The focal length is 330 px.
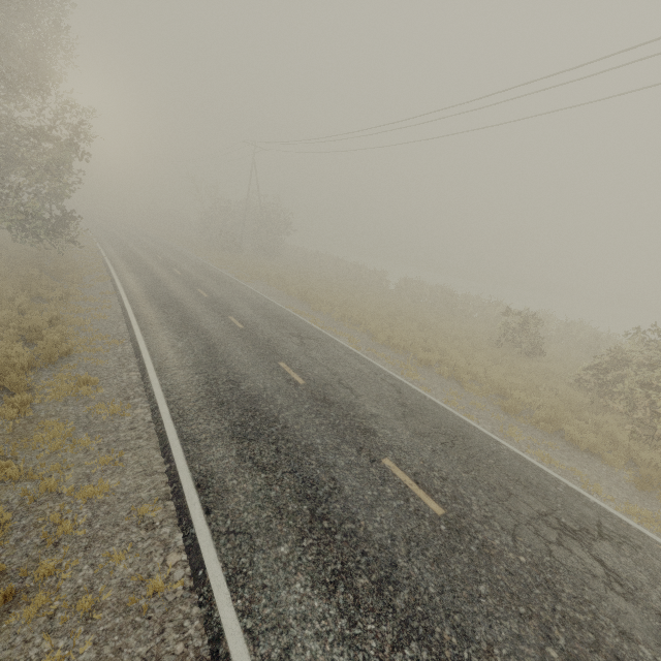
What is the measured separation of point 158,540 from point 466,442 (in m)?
6.69

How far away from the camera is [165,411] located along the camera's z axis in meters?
7.48

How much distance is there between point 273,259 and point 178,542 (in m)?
33.6

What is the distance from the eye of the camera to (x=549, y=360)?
16.0 metres

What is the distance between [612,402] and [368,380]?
8.49 metres

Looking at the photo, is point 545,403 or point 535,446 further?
point 545,403

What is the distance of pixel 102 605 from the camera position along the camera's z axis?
3939mm

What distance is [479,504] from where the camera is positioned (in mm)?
6098

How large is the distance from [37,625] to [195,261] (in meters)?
26.6

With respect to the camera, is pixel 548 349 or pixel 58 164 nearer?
pixel 58 164

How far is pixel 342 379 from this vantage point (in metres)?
10.3

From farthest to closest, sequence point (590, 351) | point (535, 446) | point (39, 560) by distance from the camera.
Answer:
point (590, 351) → point (535, 446) → point (39, 560)

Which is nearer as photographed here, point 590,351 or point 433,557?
point 433,557

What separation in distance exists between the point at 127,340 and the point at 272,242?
92.1 ft

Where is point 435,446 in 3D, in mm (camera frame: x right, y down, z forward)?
(2424, 2686, 7641)

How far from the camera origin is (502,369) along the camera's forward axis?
13609 mm

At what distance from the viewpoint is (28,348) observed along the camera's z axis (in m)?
8.80

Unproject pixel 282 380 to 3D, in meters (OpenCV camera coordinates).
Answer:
(-1.39, 1.45, 9.54)

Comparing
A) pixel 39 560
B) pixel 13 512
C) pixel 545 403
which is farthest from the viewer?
pixel 545 403
